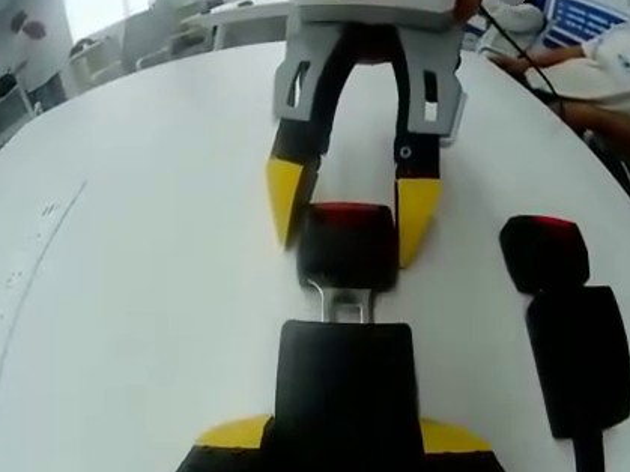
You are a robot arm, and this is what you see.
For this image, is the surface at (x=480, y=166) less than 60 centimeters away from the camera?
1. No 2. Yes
2
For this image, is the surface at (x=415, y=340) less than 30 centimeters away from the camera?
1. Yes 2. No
1
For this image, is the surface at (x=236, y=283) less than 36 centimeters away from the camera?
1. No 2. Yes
2
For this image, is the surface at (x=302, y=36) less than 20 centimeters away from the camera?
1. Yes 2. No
1
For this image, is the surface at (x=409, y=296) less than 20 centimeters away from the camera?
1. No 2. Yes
2
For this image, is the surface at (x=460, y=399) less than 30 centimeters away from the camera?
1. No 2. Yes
2
